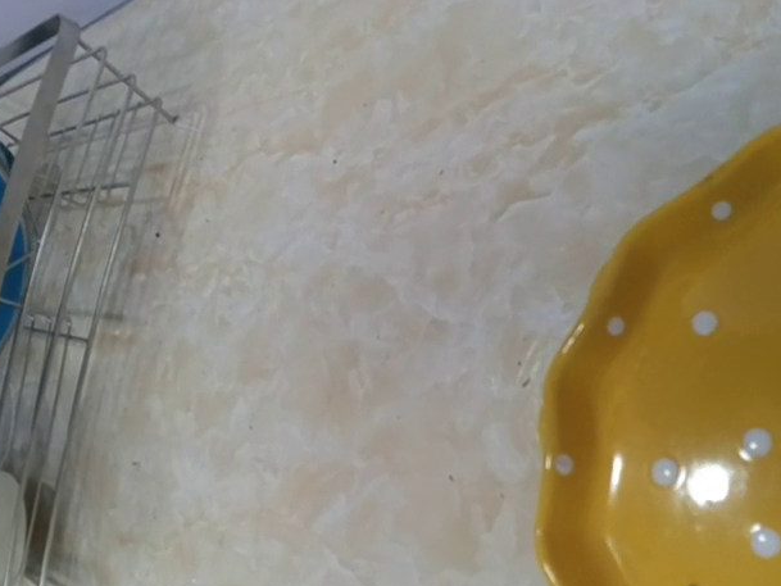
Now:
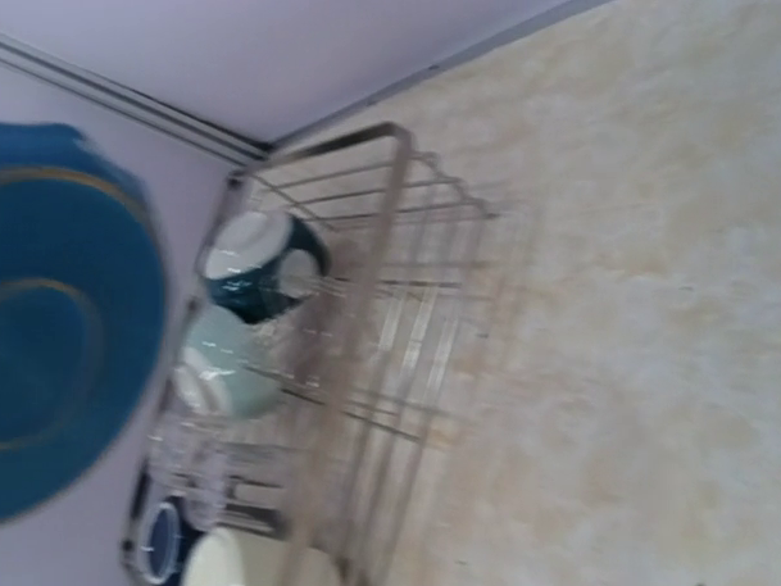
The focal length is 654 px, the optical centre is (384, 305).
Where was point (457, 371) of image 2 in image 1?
[132, 273]
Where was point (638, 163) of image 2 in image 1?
[303, 53]
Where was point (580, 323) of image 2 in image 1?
[241, 208]
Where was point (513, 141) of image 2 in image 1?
[200, 47]
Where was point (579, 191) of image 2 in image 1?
[250, 85]
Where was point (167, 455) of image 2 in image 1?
out of view
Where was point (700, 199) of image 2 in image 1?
[353, 78]
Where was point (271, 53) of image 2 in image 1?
out of view
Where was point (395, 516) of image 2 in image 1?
[79, 428]
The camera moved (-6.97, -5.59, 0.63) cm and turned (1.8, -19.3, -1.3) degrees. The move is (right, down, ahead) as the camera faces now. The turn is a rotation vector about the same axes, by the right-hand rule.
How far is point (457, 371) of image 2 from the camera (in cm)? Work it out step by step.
Same point in image 1: (132, 273)
Lens distortion: too large to triangulate
Depth by eye ≈ 45.5 cm
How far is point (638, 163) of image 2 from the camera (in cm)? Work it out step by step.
Same point in image 1: (303, 53)
Lens distortion: too large to triangulate
Depth by eye ≈ 37.9 cm
